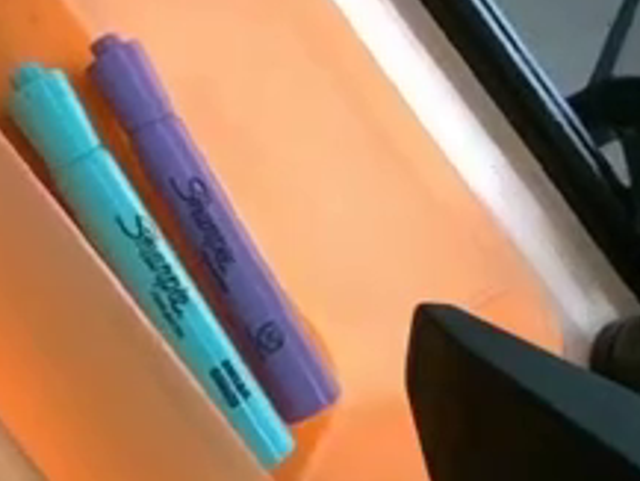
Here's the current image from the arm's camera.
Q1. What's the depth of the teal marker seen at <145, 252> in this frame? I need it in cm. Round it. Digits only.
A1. 24

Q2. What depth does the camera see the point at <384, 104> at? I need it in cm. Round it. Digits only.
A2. 28

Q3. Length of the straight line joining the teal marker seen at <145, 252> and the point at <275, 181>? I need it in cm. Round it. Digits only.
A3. 6

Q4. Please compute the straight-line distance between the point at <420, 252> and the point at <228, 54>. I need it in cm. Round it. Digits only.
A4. 8

